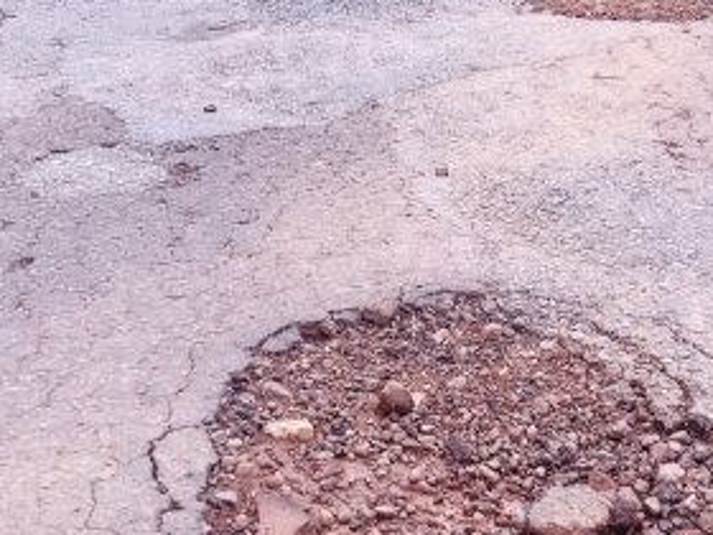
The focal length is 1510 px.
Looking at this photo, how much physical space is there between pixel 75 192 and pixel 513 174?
93 cm

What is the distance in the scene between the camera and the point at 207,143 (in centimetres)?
352

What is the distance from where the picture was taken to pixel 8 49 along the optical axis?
4.32 metres

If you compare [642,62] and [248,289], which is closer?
[248,289]

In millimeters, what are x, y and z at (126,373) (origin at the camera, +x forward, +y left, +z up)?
(2453, 364, -167)

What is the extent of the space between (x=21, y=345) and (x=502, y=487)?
88 centimetres

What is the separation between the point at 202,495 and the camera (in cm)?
212

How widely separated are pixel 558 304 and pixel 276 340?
1.64ft

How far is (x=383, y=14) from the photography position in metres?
4.59

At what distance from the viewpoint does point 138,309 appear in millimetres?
2684

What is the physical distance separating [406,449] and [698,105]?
167 cm

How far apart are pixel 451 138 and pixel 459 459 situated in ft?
4.50

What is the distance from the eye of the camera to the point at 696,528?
80.9 inches

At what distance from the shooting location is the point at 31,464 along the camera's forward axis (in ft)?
7.19

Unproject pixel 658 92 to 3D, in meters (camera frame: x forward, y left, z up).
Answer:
(3.71, -0.75, 0.43)

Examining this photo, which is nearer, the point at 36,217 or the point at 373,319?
the point at 373,319

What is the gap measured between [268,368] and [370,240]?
52 centimetres

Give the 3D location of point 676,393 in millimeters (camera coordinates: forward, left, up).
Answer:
(2322, -494, -195)

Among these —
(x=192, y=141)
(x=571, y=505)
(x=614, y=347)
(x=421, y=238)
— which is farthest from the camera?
(x=192, y=141)

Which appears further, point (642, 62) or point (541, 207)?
point (642, 62)

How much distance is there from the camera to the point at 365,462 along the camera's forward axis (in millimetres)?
2243

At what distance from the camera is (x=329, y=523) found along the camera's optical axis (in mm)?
2105

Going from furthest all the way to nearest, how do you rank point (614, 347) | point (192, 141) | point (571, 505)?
point (192, 141) > point (614, 347) > point (571, 505)
